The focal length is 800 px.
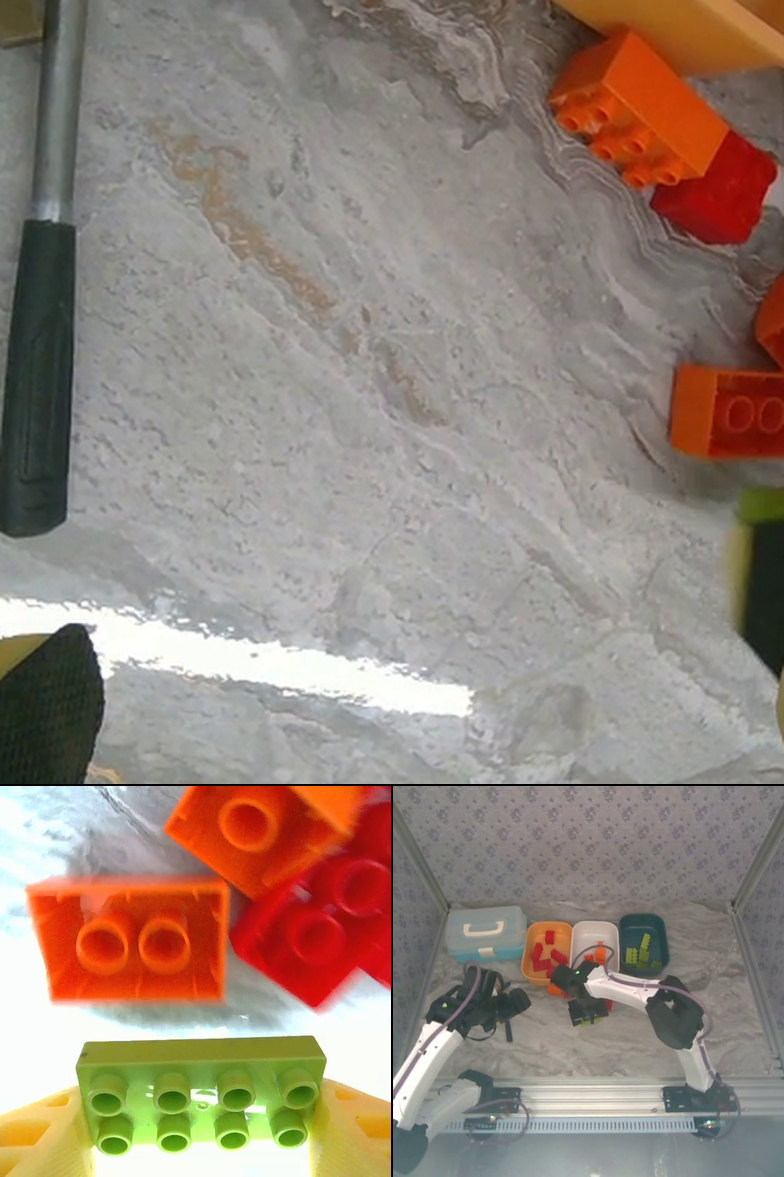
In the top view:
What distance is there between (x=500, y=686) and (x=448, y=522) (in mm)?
67

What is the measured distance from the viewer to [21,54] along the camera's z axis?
0.203 meters

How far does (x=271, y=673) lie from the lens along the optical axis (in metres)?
0.253

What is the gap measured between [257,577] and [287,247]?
0.100 m

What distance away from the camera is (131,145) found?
0.216m

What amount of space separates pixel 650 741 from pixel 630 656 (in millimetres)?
41

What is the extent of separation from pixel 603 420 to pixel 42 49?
20.9 centimetres

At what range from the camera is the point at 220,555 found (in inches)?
9.51

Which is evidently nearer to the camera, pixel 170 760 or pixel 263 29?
pixel 263 29

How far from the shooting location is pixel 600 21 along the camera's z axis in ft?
0.793

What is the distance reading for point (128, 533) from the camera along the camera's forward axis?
0.757 ft

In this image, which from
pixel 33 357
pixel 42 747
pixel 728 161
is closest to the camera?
pixel 42 747

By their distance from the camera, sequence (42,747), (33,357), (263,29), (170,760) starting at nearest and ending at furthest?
(42,747) → (33,357) → (263,29) → (170,760)

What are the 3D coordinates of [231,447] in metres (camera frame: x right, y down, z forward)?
(-0.047, 0.016, 0.238)

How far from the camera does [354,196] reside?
0.241m

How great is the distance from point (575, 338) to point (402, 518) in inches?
3.39

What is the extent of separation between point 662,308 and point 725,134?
0.063m

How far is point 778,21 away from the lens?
0.269 meters

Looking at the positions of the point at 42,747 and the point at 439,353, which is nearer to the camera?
the point at 42,747

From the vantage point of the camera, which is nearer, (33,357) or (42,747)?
(42,747)

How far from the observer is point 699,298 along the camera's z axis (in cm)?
29.4

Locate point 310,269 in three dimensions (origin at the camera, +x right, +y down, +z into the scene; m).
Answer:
(-0.024, -0.036, 0.239)

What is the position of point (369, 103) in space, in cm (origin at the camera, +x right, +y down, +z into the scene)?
(-0.7, -8.7, 23.8)
